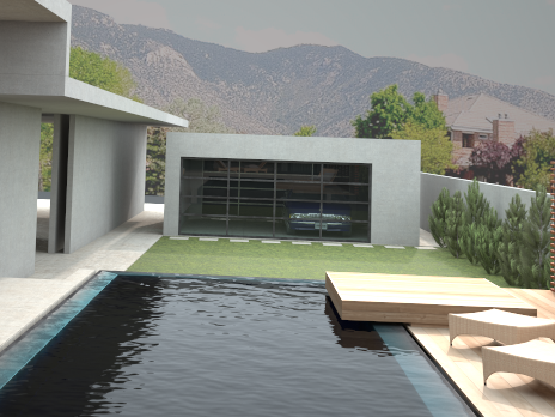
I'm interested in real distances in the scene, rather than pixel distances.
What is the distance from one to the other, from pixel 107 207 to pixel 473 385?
20.5 metres

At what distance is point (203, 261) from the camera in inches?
888

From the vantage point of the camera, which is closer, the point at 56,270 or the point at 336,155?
the point at 56,270

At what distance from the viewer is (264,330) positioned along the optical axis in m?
10.9

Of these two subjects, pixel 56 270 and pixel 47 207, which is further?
pixel 47 207

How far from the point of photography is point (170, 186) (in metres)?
28.7

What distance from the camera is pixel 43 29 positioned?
41.9ft

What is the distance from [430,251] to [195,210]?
6.22m

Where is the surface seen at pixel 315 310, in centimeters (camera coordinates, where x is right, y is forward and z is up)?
(41, 1229, -113)

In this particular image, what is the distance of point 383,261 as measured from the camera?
24.3m

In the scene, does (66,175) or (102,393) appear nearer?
(102,393)

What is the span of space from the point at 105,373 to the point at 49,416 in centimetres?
139

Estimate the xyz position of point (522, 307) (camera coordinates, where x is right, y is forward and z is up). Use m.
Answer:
(2.52, 11.60, -0.99)

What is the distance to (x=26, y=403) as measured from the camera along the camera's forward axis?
7.49 metres

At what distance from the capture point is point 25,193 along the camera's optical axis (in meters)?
17.9

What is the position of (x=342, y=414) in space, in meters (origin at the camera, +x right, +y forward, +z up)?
(0.44, 7.72, -1.40)

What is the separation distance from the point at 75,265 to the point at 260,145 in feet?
30.1

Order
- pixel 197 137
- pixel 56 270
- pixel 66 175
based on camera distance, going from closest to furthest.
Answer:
pixel 56 270
pixel 66 175
pixel 197 137

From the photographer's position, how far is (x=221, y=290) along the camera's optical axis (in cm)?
1359

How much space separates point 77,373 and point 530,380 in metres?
3.68

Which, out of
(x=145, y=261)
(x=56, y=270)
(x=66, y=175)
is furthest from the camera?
(x=66, y=175)

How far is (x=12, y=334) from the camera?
32.5ft

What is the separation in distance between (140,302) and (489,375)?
4720 mm
